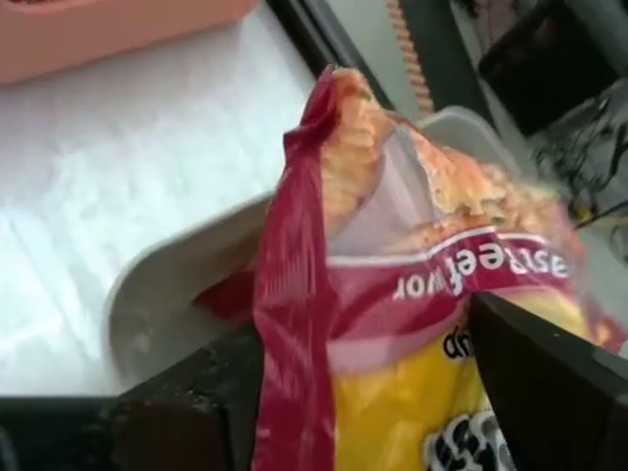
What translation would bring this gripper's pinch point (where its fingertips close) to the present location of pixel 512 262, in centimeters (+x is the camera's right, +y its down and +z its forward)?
(3.6, -1.2, 0.1)

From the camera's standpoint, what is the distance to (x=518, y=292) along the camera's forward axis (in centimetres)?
10.7

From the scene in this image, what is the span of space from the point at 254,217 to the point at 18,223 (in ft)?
0.321

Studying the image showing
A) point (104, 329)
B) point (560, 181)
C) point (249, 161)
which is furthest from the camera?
point (560, 181)

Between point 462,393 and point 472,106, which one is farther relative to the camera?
point 472,106

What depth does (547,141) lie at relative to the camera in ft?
7.092

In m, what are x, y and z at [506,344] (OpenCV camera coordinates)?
(0.039, 0.022, 0.082)

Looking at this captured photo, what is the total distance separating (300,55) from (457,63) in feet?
6.528

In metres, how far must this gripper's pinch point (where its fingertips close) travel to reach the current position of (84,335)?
0.120

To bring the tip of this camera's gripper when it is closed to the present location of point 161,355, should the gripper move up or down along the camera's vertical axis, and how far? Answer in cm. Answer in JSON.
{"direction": "down", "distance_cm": 2.9}

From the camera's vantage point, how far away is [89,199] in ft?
0.605

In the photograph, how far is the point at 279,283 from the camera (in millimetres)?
94

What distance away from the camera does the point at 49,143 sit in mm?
185

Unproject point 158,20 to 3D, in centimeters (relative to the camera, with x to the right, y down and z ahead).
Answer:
(-7.3, -10.2, 20.4)

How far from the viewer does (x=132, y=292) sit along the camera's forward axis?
170 millimetres

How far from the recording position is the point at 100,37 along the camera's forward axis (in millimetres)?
188

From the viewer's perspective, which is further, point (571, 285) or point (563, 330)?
point (571, 285)

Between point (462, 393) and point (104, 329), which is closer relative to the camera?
point (462, 393)

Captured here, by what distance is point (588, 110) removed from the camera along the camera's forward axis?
1.946 m

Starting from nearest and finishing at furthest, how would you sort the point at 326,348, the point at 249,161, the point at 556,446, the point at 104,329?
the point at 556,446, the point at 326,348, the point at 104,329, the point at 249,161

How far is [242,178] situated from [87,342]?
4.10 inches

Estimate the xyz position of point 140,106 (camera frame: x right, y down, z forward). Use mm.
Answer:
(-84, -63, 211)

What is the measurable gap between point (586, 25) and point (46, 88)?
2.115 m

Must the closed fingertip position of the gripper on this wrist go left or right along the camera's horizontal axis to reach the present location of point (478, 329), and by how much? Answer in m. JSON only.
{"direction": "right", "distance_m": 0.021}

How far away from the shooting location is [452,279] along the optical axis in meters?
0.100

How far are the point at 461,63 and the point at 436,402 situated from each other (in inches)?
87.57

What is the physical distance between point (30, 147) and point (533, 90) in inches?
87.13
